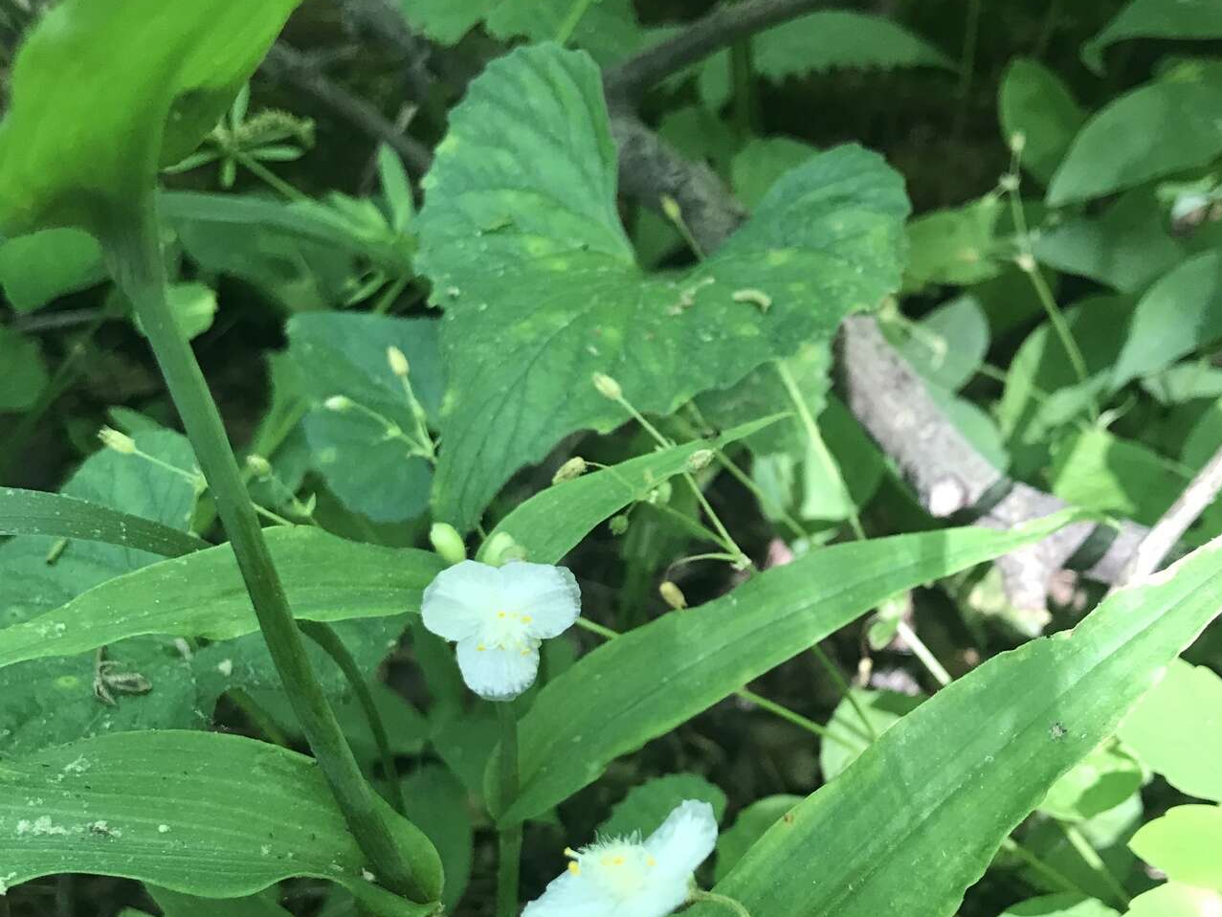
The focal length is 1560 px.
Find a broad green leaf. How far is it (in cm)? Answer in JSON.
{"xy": [718, 654], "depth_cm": 22.9}
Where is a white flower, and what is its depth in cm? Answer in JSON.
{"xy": [625, 883], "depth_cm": 18.3}
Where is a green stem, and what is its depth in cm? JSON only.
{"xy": [275, 602], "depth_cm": 17.8}
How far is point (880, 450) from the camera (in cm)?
34.9
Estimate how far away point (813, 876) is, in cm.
20.1
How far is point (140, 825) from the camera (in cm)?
20.4
